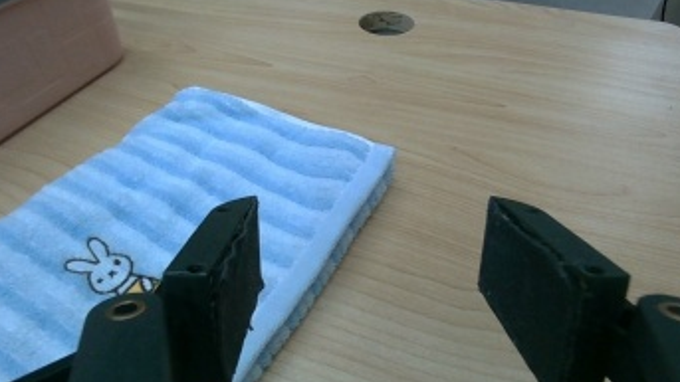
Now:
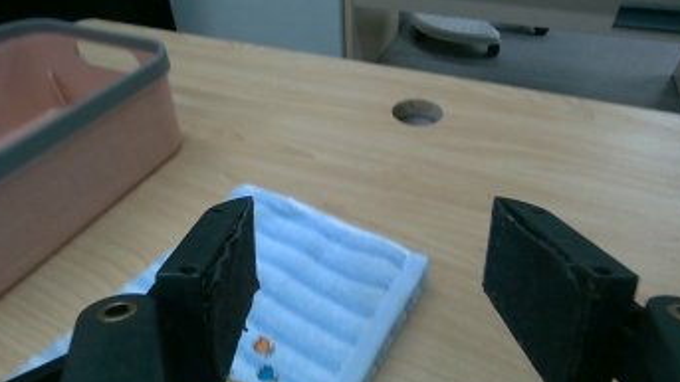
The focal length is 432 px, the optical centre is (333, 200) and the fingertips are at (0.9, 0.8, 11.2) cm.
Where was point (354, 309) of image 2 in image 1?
[310, 204]
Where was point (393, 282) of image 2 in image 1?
[354, 173]
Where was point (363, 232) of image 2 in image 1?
[322, 127]
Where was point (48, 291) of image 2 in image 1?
out of view
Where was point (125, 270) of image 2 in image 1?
[49, 178]
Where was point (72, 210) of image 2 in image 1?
out of view
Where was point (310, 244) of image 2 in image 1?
[262, 142]
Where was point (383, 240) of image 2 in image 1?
[344, 133]
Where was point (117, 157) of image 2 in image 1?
[41, 57]
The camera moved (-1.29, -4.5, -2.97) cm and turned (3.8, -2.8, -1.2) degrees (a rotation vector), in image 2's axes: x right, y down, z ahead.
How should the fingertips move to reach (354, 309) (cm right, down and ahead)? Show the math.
Match in image 1: (310, 204)
Lens distortion: small
Without the rotation = (310, 204) rotated by (-3.8, 2.8, 1.2) degrees = (331, 232)
Parallax in y = 232 - 309 = -77 px
Pixels from centre = 232 - 200 = 32 px
Depth = (focal length * move down - pixels from centre * move ahead) / parallax = (432 * (-4.5) - 32 * (-2.97)) / (-77) = (-1944 - (-95.04)) / (-77) = -1848.96 / (-77) = 24.0 cm
Right of the camera = (x - centre x) * depth / focal length = (354 - 333) * 24.0 / 432 = 1.2 cm
Down from the camera = (y - centre y) * depth / focal length = (309 - 200) * 24.0 / 432 = 6.1 cm
From the fingertips = (right, down, depth) - fingertips = (1.2, 6.1, 24.0) - (0.9, 0.8, 11.2) = (0.3, 5.3, 12.8) cm
Would closing now pinch that exact spot? no
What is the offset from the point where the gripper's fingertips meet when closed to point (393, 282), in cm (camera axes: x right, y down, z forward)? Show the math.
Match in image 1: (354, 173)
Lens distortion: small
Without the rotation = (354, 173) rotated by (-3.8, 2.8, 1.2) degrees = (375, 202)
Parallax in y = 202 - 282 = -80 px
Pixels from centre = 202 - 200 = 2 px
Depth = (focal length * move down - pixels from centre * move ahead) / parallax = (432 * (-4.5) - 2 * (-2.97)) / (-80) = (-1944 - (-5.94)) / (-80) = -1938.06 / (-80) = 24.2 cm
Right of the camera = (x - centre x) * depth / focal length = (393 - 333) * 24.2 / 432 = 3.4 cm
Down from the camera = (y - centre y) * depth / focal length = (282 - 200) * 24.2 / 432 = 4.6 cm
From the fingertips = (right, down, depth) - fingertips = (3.4, 4.6, 24.2) - (0.9, 0.8, 11.2) = (2.5, 3.8, 13.0) cm
Would closing now pinch that exact spot? no
